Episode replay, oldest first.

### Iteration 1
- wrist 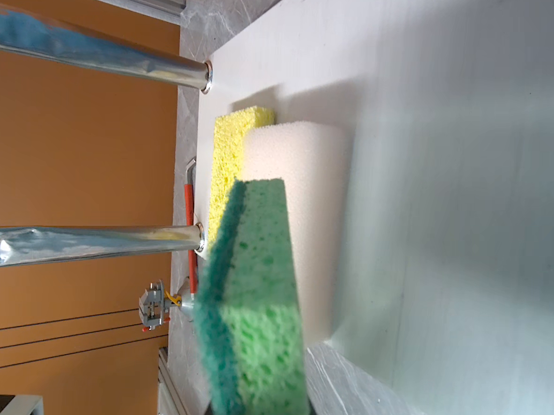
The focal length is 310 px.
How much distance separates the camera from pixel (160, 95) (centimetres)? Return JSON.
{"answer_cm": 66.6}

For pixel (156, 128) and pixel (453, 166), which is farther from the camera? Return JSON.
{"answer": "pixel (156, 128)"}

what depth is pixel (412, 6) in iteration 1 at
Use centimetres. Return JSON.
{"answer_cm": 14.0}

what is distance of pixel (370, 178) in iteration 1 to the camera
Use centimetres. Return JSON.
{"answer_cm": 15.3}


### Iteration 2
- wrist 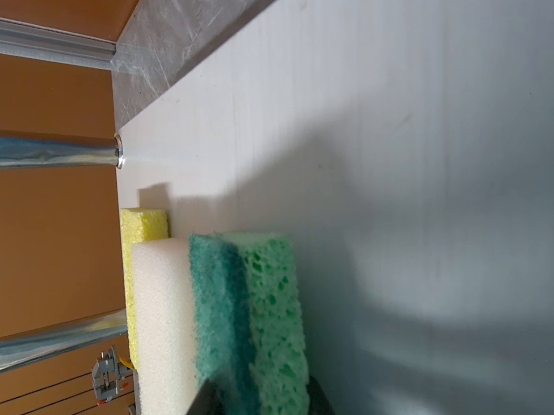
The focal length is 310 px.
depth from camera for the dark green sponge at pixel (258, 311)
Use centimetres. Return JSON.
{"answer_cm": 7.8}

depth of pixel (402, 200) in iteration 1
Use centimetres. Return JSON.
{"answer_cm": 14.0}

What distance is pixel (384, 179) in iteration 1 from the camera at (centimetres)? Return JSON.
{"answer_cm": 14.7}

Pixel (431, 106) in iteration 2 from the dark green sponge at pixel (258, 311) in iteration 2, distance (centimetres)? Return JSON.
{"answer_cm": 6.0}

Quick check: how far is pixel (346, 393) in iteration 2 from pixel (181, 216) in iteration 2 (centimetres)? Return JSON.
{"answer_cm": 13.3}

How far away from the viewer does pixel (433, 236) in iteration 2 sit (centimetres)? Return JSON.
{"answer_cm": 7.3}

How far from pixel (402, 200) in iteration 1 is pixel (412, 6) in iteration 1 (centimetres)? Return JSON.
{"answer_cm": 7.7}

